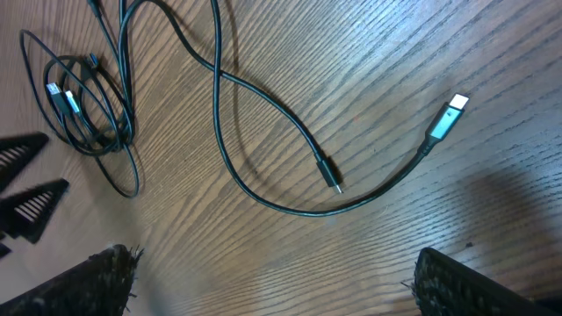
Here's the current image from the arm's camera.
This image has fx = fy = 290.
Looking at the surface at (202, 104) and the surface at (395, 260), what sits nearer the lens is the surface at (395, 260).
The camera is separated from the surface at (86, 171) by seventeen inches.
How much farther the surface at (161, 280) is than the surface at (119, 149) from the camera: three inches.
